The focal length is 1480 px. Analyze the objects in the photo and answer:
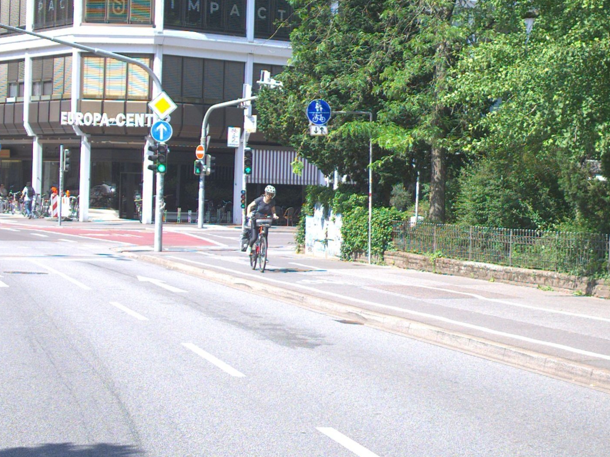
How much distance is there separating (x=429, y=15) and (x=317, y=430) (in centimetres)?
2328

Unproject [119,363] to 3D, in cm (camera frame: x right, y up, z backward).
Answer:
(-171, -124, -1372)

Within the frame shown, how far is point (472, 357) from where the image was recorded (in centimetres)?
1542

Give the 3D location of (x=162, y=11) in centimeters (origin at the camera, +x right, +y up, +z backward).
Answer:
(-612, 927, -6362)

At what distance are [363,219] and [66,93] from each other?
108 ft

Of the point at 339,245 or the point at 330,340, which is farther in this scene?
the point at 339,245

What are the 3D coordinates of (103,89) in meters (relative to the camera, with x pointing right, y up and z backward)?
(-8.69, 5.97, -64.00)

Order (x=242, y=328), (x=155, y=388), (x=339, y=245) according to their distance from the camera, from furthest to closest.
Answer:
(x=339, y=245)
(x=242, y=328)
(x=155, y=388)

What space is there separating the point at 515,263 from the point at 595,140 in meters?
5.29

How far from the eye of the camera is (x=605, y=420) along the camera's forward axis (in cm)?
1105

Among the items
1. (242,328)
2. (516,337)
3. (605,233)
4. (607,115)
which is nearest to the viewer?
(516,337)

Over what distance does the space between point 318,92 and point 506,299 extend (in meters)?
15.3

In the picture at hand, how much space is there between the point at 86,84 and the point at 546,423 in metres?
55.1

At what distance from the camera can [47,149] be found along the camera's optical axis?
2692 inches

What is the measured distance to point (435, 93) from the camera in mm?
33140

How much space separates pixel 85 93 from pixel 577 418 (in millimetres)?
54922

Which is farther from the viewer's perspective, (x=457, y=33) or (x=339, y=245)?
(x=339, y=245)

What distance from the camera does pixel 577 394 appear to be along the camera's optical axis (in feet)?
41.1

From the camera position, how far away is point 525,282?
1053 inches

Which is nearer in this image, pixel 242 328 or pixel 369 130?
pixel 242 328

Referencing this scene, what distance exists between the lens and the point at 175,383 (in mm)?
12444

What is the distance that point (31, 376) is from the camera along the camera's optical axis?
1262 centimetres

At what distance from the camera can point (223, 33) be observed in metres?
65.1
